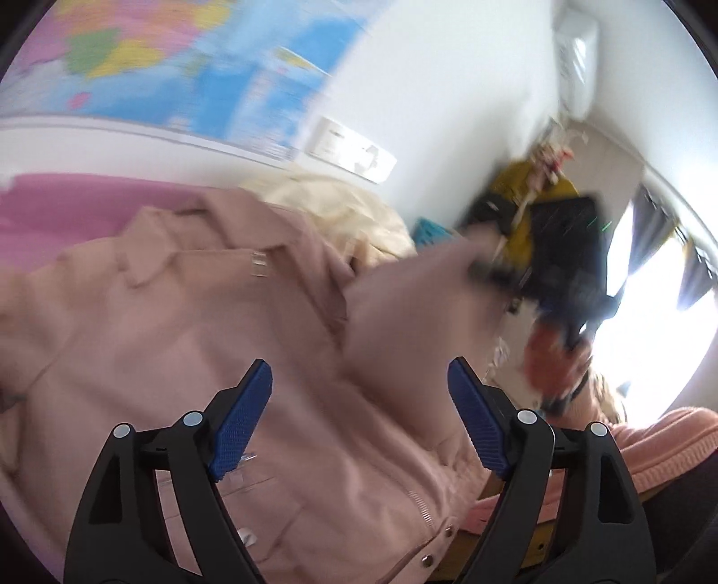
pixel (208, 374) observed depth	8.4in.
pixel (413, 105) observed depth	23.3in.
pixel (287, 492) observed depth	6.5in.
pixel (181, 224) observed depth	12.7in.
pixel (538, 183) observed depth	38.3in.
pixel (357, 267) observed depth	17.9in.
